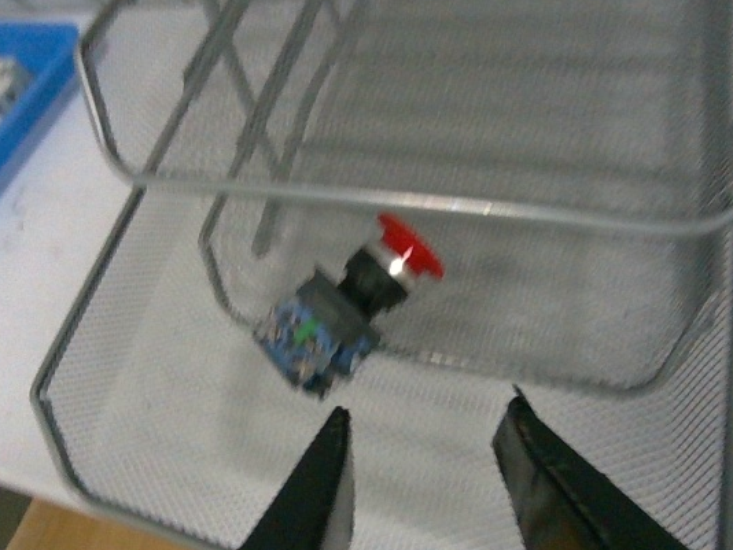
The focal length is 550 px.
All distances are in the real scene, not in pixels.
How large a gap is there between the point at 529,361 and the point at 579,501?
0.796ft

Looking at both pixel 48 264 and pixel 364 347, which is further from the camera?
pixel 48 264

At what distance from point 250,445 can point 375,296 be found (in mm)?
150

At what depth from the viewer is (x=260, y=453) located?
12.69 inches

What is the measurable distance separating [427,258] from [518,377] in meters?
0.109

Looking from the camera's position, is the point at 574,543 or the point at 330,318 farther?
the point at 330,318

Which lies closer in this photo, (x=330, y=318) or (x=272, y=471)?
(x=330, y=318)

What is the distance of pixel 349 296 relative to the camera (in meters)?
0.236

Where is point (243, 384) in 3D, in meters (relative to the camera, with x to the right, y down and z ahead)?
(-0.078, 0.070, 0.344)

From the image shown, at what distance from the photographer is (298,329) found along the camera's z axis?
0.232 meters

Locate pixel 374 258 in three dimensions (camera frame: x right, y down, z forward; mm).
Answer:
(3, -7, 235)

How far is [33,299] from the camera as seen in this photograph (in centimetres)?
43.5

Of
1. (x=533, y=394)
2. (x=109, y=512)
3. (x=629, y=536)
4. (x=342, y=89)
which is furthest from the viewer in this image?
(x=342, y=89)

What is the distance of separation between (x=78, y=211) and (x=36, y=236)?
0.044 metres

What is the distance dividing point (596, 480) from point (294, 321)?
0.557 feet

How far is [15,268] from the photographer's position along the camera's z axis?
0.458m

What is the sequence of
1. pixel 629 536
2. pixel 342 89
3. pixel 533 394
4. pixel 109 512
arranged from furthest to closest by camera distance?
1. pixel 342 89
2. pixel 533 394
3. pixel 109 512
4. pixel 629 536

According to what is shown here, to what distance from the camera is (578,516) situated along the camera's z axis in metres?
0.070

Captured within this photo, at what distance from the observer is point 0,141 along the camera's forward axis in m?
0.502

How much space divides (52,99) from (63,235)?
0.562 ft

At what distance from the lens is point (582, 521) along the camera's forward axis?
2.72 inches

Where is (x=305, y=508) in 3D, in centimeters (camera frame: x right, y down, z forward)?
(-0.8, 3.1, 7.2)

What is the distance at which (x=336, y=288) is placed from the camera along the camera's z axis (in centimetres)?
23.8
